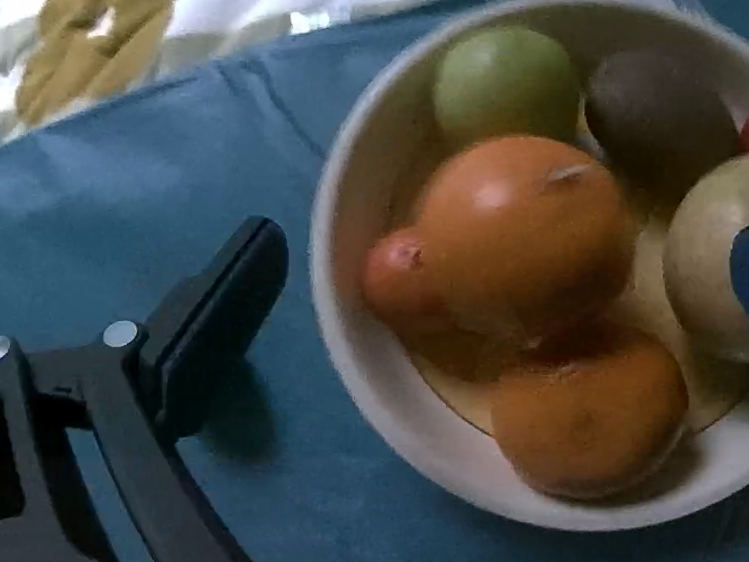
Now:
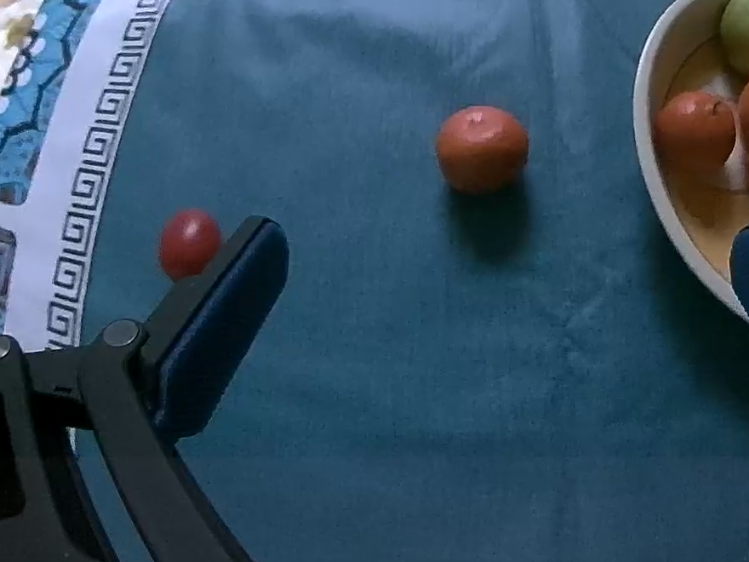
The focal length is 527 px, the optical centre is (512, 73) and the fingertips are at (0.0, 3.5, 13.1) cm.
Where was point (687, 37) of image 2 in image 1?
[393, 142]
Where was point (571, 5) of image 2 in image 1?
[266, 125]
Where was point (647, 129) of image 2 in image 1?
[333, 306]
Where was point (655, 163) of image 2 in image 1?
[349, 349]
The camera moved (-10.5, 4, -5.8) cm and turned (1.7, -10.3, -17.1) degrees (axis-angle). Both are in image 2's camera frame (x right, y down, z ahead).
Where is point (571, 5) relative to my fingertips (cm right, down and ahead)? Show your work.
Match in image 1: (266, 125)
Lens distortion: too large to triangulate
Estimated depth ~ 28.7 cm
Right of the camera = (x - centre x) * depth / focal length = (571 - 512) * 28.7 / 527 = 3.2 cm
Down from the camera = (y - centre y) * depth / focal length = (5 - 73) * 28.7 / 527 = -3.7 cm
From the fingertips = (right, down, depth) - fingertips = (3.2, -3.7, 28.7) - (0.0, 3.5, 13.1) = (3.2, -7.2, 15.6) cm
Between the fingers? no
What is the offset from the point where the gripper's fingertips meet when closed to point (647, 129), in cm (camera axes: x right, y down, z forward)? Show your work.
Match in image 1: (333, 306)
Lens distortion: too large to triangulate
Estimated depth ~ 20.8 cm
Right of the camera ~ 5.5 cm
Down from the camera ~ 2.3 cm
From the fingertips = (right, down, depth) - fingertips = (5.5, 2.3, 20.8) - (0.0, 3.5, 13.1) = (5.5, -1.2, 7.7) cm
Between the fingers? no
